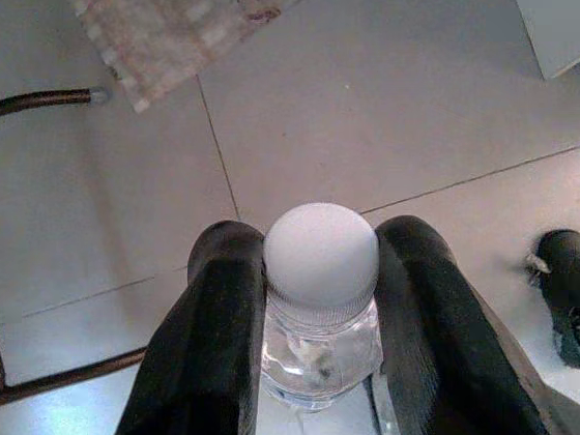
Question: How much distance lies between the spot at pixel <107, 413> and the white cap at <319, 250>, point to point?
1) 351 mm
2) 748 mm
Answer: 2) 748 mm

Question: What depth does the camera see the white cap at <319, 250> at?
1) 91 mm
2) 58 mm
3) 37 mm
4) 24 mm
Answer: 1) 91 mm

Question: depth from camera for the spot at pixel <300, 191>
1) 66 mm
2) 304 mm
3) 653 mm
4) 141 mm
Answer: 3) 653 mm

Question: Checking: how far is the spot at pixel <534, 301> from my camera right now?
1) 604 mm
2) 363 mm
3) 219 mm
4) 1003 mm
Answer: 1) 604 mm

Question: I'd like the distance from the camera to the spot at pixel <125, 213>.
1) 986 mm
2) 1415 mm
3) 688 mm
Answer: 3) 688 mm

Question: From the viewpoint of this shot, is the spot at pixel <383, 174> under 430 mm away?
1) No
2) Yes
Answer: 1) No

